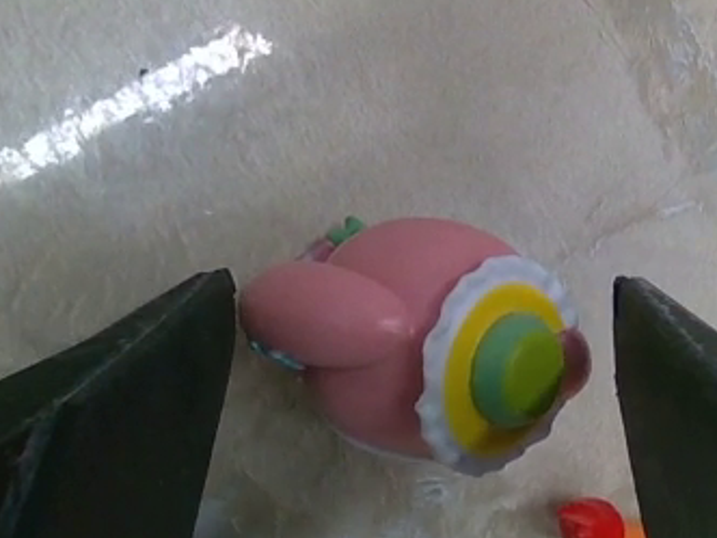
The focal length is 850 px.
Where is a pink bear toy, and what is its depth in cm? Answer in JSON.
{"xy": [437, 344], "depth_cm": 11.7}
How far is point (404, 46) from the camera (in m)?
0.18
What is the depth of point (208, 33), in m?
0.16
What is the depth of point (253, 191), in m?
0.17
